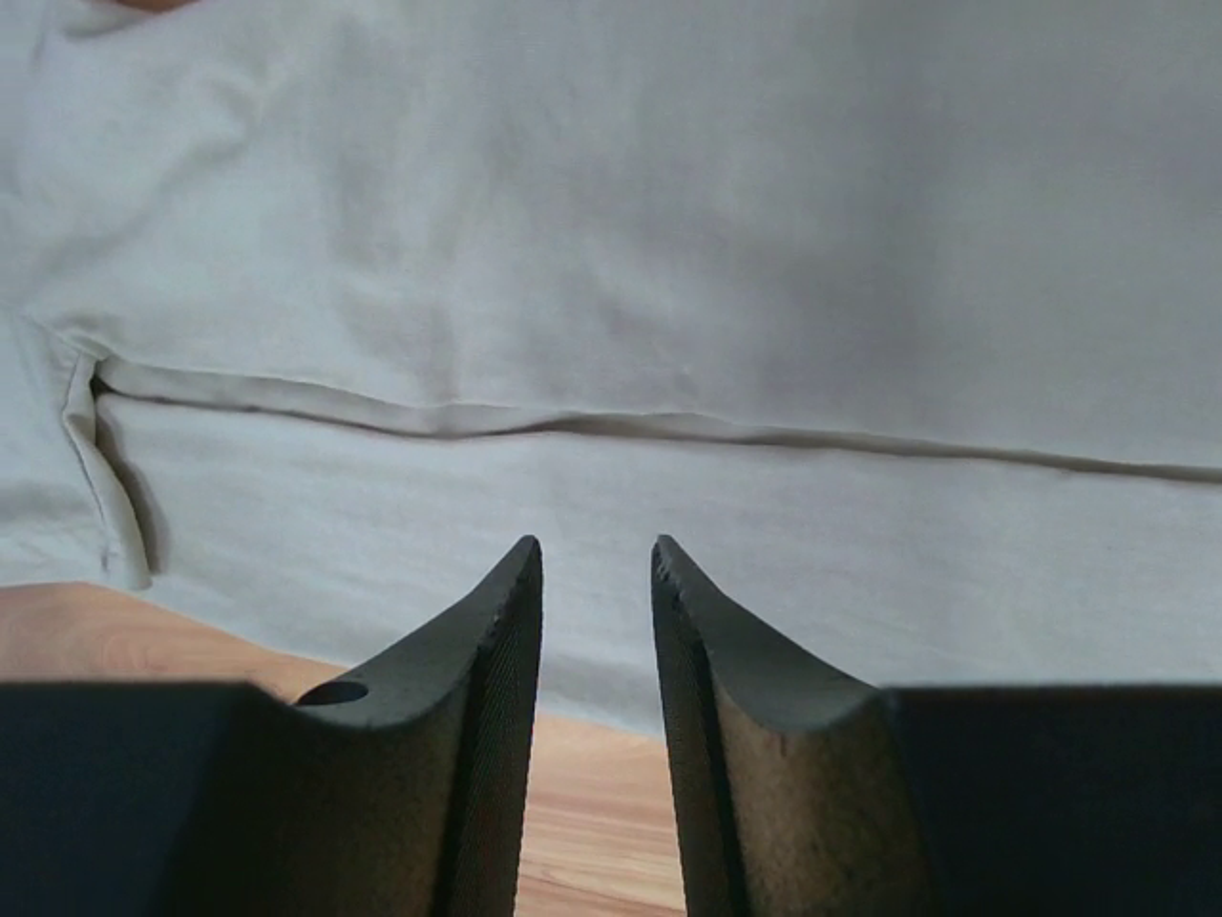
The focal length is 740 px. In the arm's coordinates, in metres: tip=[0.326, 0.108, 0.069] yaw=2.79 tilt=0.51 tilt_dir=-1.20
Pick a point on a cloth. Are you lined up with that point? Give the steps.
Cloth: pixel (631, 430)
Going straight down, the gripper lands at: (668, 446)
Error right in the picture ≈ -0.011 m
Error up in the picture ≈ 0.003 m
Picture right, in the arm's axes = (cos(yaw), sin(yaw)) = (cos(2.79), sin(2.79)) = (-0.939, 0.344)
Picture up, in the arm's axes = (-sin(yaw), cos(yaw)) = (-0.344, -0.939)
Move = error right × picture right + error up × picture up = -0.011 × (-0.939, 0.344) + 0.003 × (-0.344, -0.939) = (0.009, -0.007) m
Goal = tip + move = (0.326, 0.108) + (0.009, -0.007) = (0.335, 0.101) m
Distance to move = √(0.009² + (-0.007)²) = 0.011 m
Lined up (within 0.02 m)? 0.011 < 0.02, so yes
